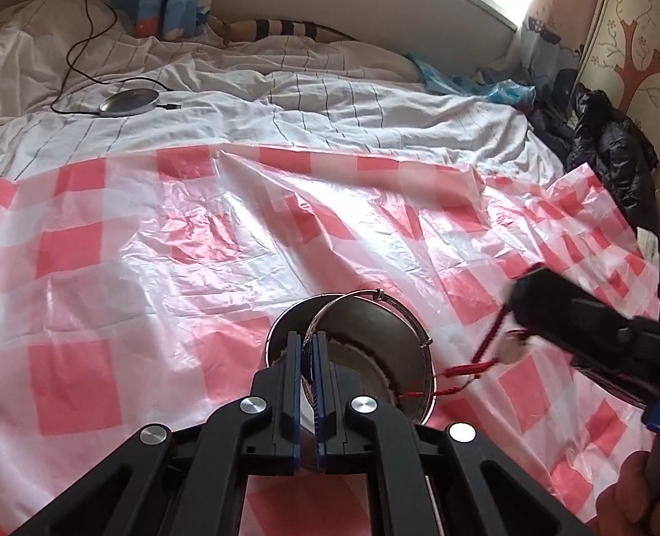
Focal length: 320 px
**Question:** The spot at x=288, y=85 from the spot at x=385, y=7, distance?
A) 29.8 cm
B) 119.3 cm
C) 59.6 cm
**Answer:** C) 59.6 cm

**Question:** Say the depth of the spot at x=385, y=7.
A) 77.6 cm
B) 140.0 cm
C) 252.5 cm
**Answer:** A) 77.6 cm

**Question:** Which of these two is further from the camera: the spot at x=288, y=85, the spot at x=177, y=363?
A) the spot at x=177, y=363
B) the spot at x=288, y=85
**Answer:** B) the spot at x=288, y=85

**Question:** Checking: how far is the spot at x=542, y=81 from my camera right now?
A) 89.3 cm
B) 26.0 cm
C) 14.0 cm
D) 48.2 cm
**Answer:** A) 89.3 cm

